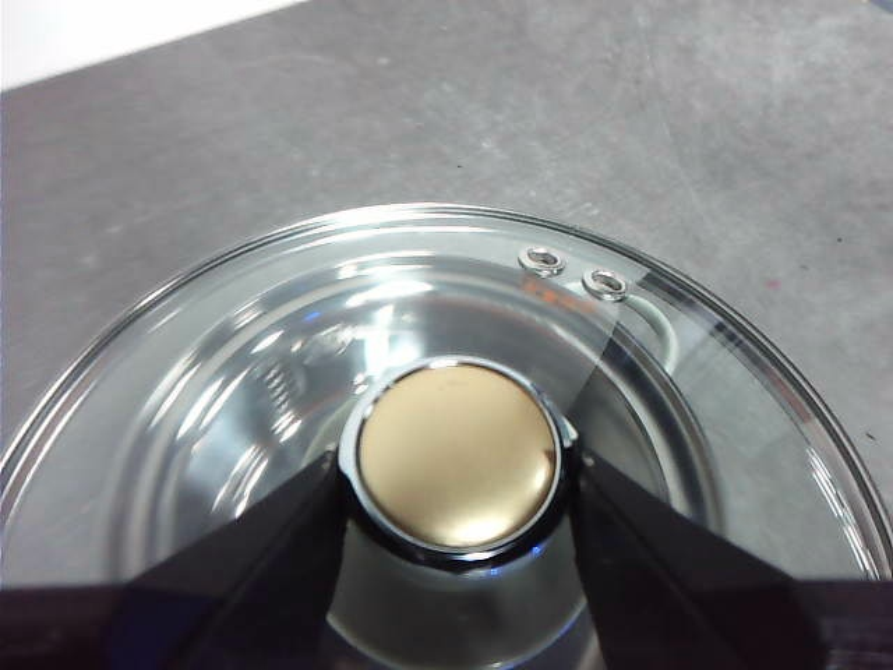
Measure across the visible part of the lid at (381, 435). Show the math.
True size: about 22.7 cm
Endpoints: (17, 435), (844, 435)
Size in pixels = 844 - 17 = 827 px
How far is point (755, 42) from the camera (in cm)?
70.7
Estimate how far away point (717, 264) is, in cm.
51.5
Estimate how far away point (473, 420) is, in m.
0.116
